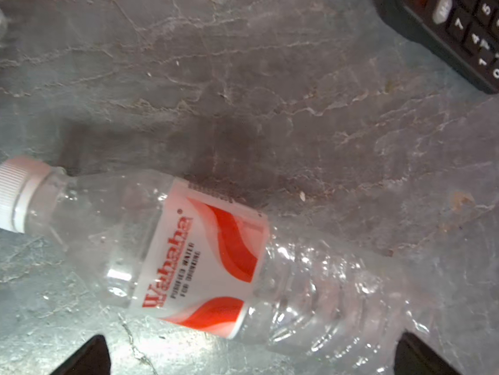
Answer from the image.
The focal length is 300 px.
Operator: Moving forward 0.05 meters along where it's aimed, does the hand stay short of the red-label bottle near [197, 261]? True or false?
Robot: False.
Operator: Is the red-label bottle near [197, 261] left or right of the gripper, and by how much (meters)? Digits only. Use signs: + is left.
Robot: 0.020
